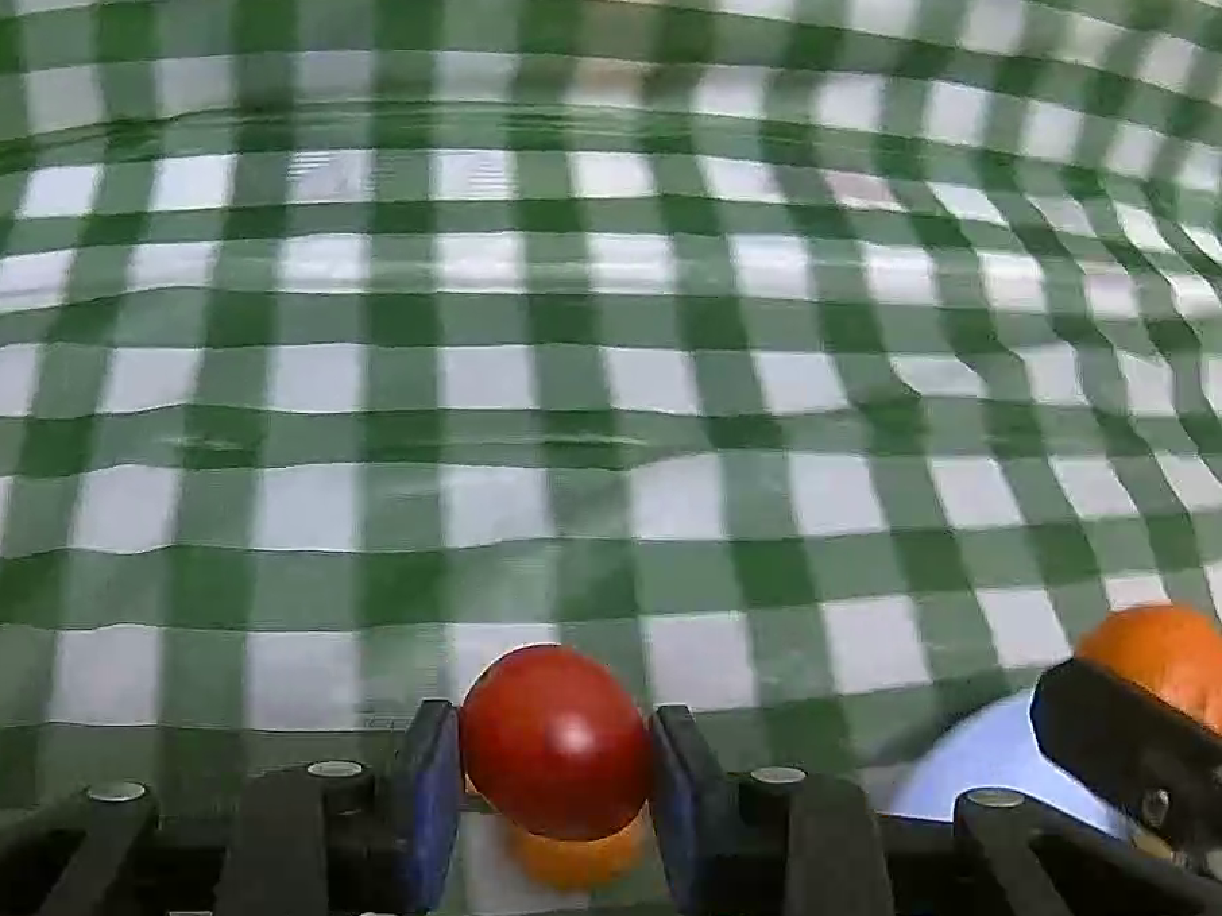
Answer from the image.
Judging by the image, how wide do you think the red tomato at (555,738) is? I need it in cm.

3.1 centimetres

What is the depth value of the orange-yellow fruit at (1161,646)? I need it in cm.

14.6 centimetres

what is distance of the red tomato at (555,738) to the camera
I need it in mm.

137 millimetres

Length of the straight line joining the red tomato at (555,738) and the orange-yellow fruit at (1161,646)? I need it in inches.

4.1 inches

